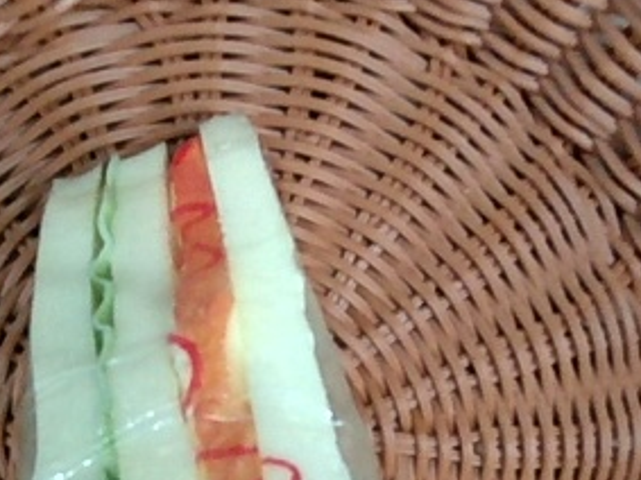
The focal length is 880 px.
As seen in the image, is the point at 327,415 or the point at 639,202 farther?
the point at 639,202

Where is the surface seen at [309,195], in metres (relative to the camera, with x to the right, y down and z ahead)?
(-0.003, -0.010, 0.205)

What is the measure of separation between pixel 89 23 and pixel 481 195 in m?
0.099

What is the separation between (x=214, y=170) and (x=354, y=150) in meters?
0.043

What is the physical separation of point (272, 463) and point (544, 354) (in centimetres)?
9.9

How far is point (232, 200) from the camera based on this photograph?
16.8 cm

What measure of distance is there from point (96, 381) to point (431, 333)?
88 mm

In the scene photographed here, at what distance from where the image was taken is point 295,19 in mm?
209

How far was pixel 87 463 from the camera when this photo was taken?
13.4 centimetres

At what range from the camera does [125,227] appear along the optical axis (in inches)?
6.69

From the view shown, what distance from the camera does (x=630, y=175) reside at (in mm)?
208

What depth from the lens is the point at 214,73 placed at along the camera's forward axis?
20.6cm

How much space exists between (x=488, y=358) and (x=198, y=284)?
83 mm

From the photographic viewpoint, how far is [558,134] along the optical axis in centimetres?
21.5

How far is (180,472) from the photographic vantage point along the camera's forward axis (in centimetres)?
13.0

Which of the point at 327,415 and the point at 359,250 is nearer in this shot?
the point at 327,415

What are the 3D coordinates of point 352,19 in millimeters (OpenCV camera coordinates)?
(7, -51, 212)

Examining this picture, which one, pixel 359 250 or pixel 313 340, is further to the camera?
pixel 359 250

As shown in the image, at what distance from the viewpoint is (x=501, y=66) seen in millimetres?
212

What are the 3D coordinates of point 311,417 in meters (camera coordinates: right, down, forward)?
(-0.001, 0.028, 0.136)

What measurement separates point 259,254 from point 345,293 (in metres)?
0.052
